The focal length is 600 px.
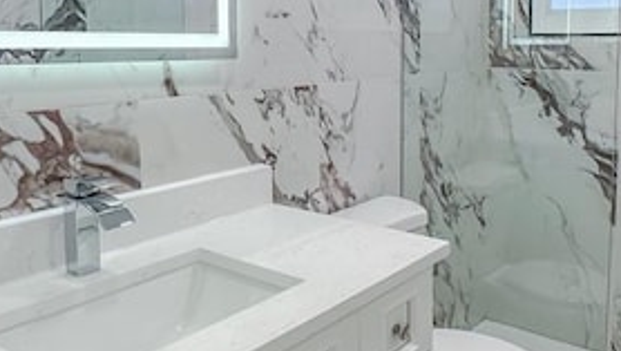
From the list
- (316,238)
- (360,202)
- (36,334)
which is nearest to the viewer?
(36,334)

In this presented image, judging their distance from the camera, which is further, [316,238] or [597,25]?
[597,25]

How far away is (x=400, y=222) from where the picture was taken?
5.80ft

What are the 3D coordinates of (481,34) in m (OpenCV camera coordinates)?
(0.67, -0.55, 2.23)

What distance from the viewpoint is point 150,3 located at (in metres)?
1.30

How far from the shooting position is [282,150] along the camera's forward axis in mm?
1595

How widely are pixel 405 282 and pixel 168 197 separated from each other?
0.54 meters

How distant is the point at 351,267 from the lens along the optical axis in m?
1.13

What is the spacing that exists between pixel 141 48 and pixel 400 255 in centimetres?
68

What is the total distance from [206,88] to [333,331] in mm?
660

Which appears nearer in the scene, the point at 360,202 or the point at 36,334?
the point at 36,334

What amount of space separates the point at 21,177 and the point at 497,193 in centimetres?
165

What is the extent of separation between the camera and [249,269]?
1.19m

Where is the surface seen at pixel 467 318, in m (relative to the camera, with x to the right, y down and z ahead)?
(0.62, 0.54, 2.38)

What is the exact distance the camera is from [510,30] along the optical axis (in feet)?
7.14

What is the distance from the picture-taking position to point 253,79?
150cm

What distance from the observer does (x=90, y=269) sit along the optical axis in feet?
3.83

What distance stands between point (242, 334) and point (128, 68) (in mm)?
641

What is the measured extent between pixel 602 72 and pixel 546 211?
53cm

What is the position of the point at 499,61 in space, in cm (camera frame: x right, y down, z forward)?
(73, -44, 221)

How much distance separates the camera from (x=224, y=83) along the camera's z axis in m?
1.44

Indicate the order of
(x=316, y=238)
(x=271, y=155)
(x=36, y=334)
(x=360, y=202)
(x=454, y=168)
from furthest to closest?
(x=454, y=168)
(x=360, y=202)
(x=271, y=155)
(x=316, y=238)
(x=36, y=334)

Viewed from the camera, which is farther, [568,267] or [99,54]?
[568,267]
